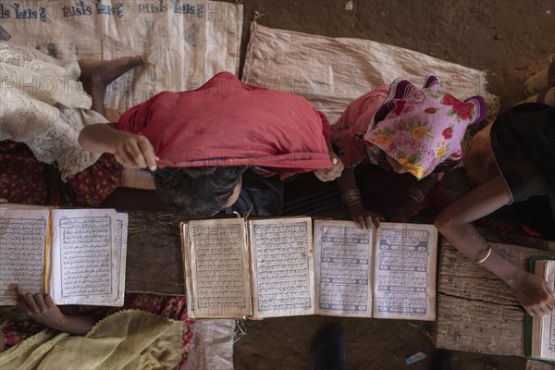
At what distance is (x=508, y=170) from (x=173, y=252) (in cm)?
109

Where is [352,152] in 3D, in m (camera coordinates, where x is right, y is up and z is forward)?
(0.25, 0.11, 1.44)

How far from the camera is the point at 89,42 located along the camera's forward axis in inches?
77.4

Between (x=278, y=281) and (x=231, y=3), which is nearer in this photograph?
(x=278, y=281)

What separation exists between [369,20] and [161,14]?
0.96m

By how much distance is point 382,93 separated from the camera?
1.49 m

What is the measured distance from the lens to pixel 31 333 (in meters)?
1.61

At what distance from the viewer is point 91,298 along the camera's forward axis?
4.83 ft

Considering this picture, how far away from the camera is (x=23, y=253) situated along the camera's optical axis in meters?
1.45

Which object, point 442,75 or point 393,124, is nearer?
point 393,124

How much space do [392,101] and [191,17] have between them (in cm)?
113

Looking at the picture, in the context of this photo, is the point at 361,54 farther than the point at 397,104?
Yes

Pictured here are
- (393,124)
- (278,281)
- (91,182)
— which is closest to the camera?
(393,124)

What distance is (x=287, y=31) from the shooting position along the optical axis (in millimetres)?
1991

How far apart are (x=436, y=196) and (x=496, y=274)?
1.14 ft

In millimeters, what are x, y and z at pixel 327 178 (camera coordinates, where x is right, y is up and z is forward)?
(164, 23, 1402)

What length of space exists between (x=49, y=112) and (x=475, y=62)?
181 centimetres

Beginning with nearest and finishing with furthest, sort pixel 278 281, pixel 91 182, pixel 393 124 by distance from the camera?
1. pixel 393 124
2. pixel 278 281
3. pixel 91 182

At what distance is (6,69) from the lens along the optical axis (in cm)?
144

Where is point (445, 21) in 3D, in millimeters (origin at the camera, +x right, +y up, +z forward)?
(777, 756, 2000)

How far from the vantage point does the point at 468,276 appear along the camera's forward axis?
56.6 inches

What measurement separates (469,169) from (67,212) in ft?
4.81

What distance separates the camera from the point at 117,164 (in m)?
1.78
